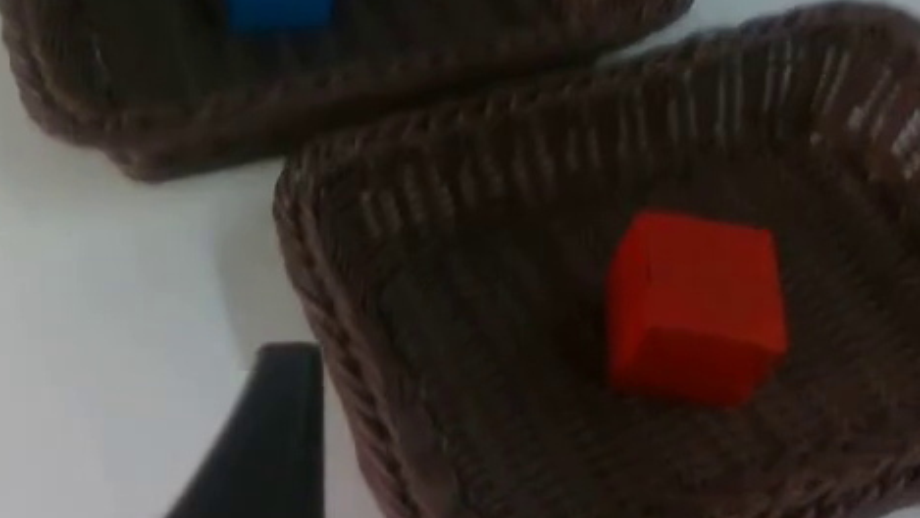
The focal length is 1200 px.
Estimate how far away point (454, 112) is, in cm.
48.1
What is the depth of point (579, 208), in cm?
51.1
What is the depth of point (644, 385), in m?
0.451
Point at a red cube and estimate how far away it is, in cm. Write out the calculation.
Location: (695, 307)
Edge pixels: (606, 295), (786, 323)
Size in pixels = √((786 − 606)² + (323 − 295)²) = 182 px
Actual size ≈ 6.7 cm
Depth = focal length × actual size ÷ size in pixels = 1200 × 6.7 ÷ 182 = 44.2 cm
